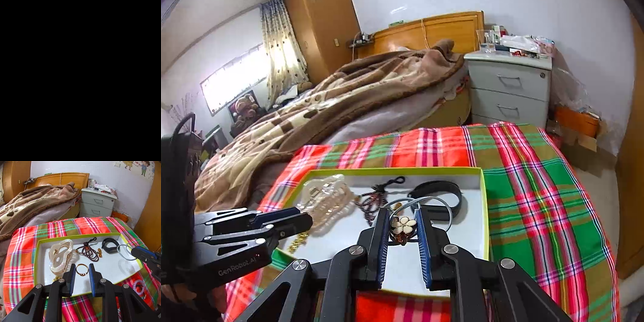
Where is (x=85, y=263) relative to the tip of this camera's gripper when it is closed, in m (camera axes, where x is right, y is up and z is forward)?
(0.009, -0.015, 0.063)

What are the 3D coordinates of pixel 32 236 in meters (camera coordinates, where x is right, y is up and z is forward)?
(-0.170, 0.020, 0.232)

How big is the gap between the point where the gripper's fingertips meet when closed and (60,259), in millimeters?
57

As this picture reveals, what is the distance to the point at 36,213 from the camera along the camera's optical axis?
0.39 meters

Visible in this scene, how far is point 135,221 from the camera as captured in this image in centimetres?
111.8

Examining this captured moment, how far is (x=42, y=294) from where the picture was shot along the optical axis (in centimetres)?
5.8

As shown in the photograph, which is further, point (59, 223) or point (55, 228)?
point (59, 223)

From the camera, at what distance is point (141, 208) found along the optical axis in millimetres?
924

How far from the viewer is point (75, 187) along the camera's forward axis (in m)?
0.99

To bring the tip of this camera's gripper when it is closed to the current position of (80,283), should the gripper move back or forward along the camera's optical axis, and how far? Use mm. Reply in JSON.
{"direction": "forward", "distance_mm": 25}

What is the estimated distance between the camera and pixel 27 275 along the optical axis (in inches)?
5.75

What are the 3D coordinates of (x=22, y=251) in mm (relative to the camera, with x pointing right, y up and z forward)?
(-182, -28, 188)

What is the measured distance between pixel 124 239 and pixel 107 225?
0.12 m

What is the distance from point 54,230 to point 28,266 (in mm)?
155

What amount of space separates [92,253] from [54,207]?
1.517 feet

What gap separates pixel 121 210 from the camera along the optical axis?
100.6 cm

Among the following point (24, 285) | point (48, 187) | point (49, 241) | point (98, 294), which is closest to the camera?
point (98, 294)

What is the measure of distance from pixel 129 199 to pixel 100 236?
1.25 m

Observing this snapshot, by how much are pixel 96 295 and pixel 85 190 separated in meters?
0.89

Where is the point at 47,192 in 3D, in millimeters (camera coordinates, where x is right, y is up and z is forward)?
(-439, 660, 788)

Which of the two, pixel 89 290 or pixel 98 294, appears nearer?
pixel 98 294

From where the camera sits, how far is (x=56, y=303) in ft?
0.14

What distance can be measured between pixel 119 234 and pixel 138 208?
49.45 inches

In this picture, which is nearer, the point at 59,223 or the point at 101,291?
the point at 101,291

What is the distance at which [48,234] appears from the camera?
0.828 ft

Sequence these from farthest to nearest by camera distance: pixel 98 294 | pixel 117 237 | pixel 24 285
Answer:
1. pixel 117 237
2. pixel 24 285
3. pixel 98 294

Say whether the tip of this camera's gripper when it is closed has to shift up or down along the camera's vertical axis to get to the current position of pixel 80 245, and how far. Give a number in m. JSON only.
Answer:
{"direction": "up", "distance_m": 0.032}
